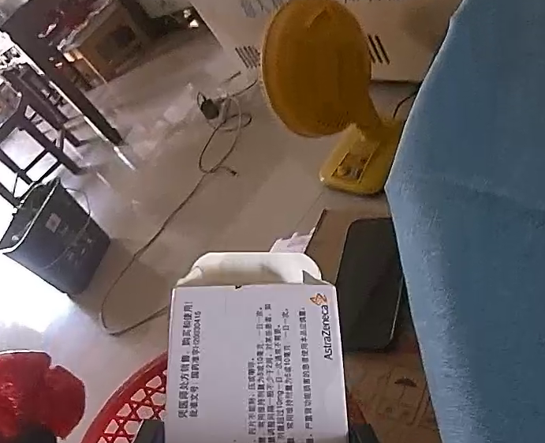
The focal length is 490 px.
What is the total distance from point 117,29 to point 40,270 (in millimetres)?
2185

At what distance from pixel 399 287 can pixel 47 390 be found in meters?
0.310

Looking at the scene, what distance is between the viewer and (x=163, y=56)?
2.688m

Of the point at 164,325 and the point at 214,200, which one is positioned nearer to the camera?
the point at 164,325

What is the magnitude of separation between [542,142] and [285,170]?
1.125 metres

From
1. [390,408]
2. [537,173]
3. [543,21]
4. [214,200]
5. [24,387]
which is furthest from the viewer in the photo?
[214,200]

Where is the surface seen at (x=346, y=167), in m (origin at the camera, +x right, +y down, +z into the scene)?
(0.176, -0.130, 1.144)

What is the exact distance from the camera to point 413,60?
115.1cm

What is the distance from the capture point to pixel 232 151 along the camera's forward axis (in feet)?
5.095

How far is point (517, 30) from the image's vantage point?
29.2cm

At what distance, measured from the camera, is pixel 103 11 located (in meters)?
2.875

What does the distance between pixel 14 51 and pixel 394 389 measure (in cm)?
210.0

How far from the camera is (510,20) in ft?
0.987

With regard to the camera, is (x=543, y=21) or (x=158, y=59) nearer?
(x=543, y=21)

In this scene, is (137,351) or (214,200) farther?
(214,200)

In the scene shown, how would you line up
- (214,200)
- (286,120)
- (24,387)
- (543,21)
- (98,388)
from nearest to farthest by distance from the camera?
(24,387)
(543,21)
(286,120)
(98,388)
(214,200)

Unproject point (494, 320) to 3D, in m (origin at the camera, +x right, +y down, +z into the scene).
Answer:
(0.090, 0.037, 0.179)

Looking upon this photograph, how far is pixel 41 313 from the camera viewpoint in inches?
61.49

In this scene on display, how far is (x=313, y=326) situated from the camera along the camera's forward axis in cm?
12.3

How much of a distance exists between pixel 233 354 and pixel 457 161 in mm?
173

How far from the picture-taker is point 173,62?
2494 mm

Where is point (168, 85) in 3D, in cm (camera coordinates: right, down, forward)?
(-49.9, -67.9, 229.1)

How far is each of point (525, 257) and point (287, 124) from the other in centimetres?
85.5
